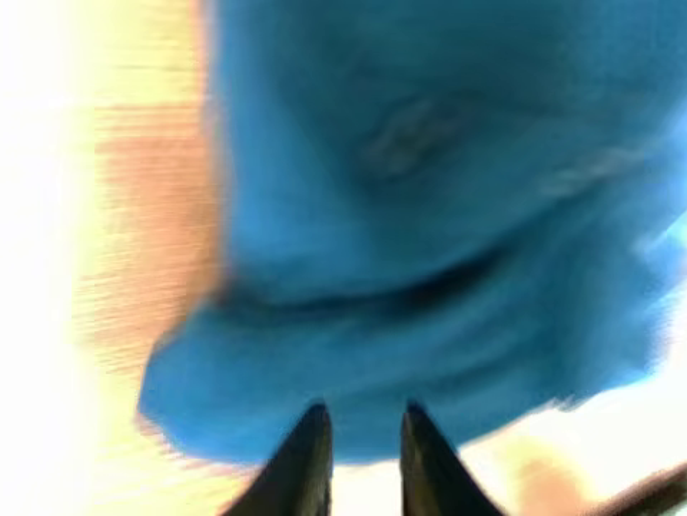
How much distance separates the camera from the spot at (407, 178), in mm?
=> 185mm
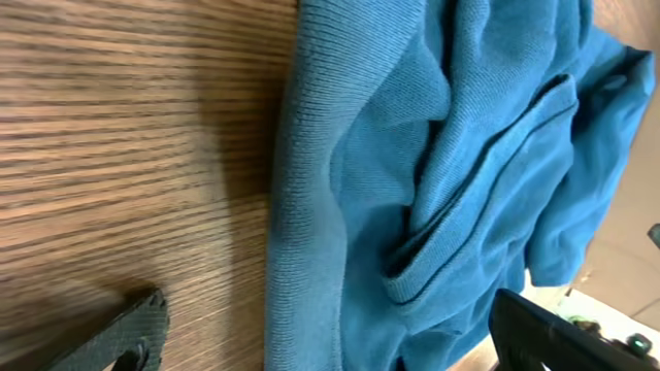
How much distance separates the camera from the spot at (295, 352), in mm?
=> 123mm
